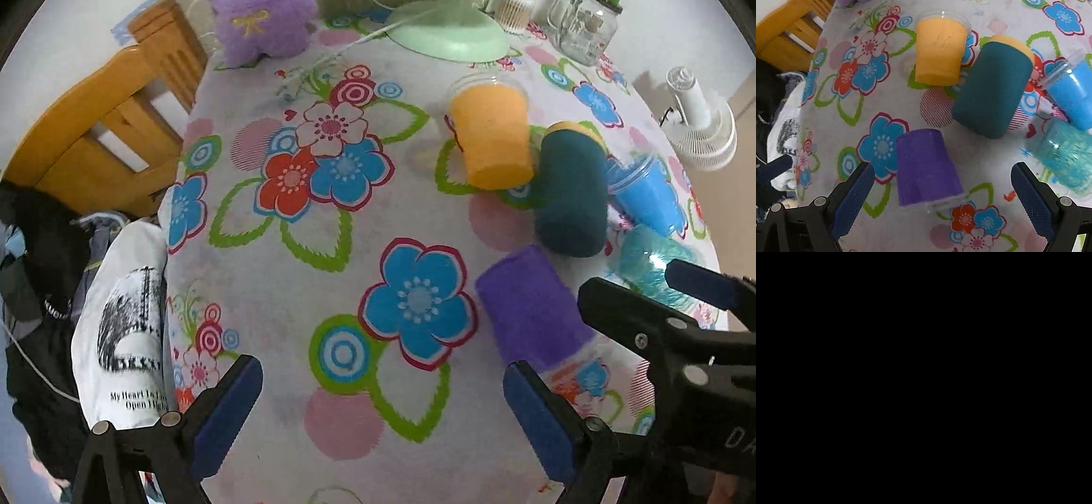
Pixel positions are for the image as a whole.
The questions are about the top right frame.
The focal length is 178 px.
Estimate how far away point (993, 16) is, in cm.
25.4
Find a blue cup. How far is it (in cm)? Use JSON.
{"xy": [1074, 93], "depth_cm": 15.3}
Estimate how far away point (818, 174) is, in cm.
24.1
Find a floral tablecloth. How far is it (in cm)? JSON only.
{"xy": [915, 249], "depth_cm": 18.7}
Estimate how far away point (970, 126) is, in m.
0.191
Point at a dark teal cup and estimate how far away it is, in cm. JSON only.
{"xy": [991, 88], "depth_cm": 17.1}
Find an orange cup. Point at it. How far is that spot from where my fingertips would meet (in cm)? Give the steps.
Where the fingertips would meet: pixel (943, 163), depth ≈ 12.9 cm
Orange cup: pixel (939, 51), depth ≈ 19.0 cm
Ahead = object depth - fingertip depth = 19.0 - 12.9 = 6.1 cm
Right of the fingertips ≈ -0.4 cm
Down from the fingertips ≈ -10.8 cm
Total distance = √(ahead² + right² + down²) = √(6.1² + (-0.4)² + (-10.8)²) = 12.4 cm
